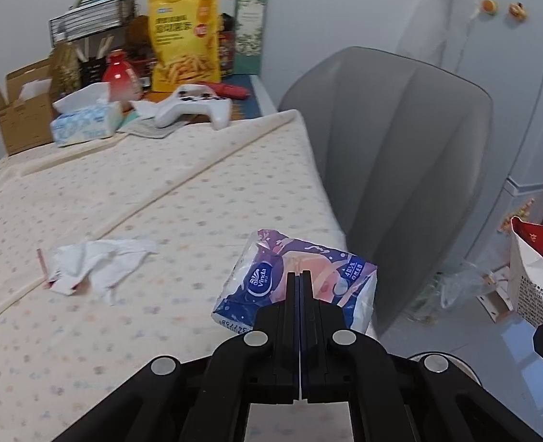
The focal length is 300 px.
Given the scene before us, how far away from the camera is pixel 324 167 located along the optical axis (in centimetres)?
67.0

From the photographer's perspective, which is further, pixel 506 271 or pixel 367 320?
pixel 506 271

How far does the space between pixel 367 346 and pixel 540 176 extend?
1107mm

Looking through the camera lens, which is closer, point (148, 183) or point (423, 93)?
point (148, 183)

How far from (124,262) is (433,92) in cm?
57.0

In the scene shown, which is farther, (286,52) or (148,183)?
(286,52)

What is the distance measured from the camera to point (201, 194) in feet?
1.243

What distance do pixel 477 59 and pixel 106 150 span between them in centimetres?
113.4

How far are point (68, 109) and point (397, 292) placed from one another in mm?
744

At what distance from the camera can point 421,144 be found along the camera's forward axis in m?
0.486

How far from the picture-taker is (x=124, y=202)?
347mm

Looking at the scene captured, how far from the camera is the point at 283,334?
87 mm

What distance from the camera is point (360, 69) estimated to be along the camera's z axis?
567 millimetres

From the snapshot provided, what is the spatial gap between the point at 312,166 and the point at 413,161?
209 mm

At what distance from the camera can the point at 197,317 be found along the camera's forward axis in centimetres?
24.6

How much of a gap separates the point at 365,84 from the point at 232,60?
450 mm

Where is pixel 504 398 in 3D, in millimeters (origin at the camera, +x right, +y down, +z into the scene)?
(851, 697, 698)

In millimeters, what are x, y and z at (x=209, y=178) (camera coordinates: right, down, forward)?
(-87, -59, 407)

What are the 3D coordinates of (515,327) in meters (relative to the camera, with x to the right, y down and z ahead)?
(1.072, 0.501, 0.924)

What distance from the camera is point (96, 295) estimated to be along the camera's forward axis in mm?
252

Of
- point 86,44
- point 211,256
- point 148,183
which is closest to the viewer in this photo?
point 211,256

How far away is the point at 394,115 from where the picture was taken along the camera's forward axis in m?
0.539

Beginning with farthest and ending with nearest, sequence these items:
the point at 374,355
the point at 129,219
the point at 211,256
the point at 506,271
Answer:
the point at 506,271, the point at 129,219, the point at 211,256, the point at 374,355
